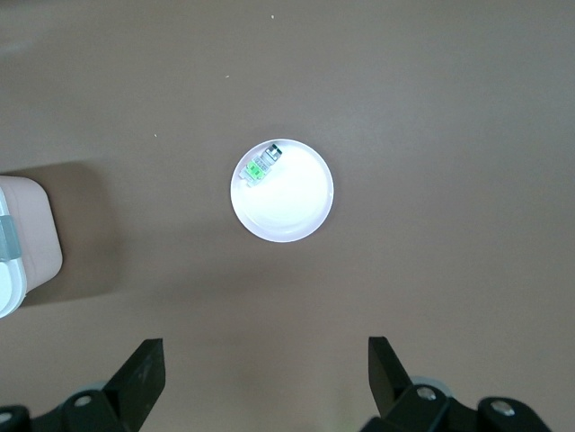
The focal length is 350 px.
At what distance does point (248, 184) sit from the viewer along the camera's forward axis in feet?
2.084

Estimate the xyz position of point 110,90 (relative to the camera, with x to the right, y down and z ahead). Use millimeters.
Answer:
(-321, -228, 621)

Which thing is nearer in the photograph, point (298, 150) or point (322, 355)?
point (298, 150)

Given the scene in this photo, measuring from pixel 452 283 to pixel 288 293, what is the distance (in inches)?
12.30

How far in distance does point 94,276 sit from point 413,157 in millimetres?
642

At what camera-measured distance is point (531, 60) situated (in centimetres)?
60.6

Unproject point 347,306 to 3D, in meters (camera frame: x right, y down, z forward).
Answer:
(0.111, 0.171, 0.668)

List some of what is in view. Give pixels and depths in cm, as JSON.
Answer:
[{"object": "pink plate", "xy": [293, 202], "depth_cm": 64.1}, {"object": "white lidded box", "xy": [19, 244], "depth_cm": 51.5}]

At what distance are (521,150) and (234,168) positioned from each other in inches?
20.63

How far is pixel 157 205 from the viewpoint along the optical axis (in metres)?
0.647

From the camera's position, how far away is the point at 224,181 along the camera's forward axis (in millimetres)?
639

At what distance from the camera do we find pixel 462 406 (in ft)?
0.340

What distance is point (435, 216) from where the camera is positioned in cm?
64.3

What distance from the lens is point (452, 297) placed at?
66.3 centimetres

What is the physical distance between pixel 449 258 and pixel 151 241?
56.4cm

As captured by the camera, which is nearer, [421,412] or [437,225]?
[421,412]

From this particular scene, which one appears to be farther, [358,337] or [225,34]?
[358,337]

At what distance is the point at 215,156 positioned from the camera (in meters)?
0.634
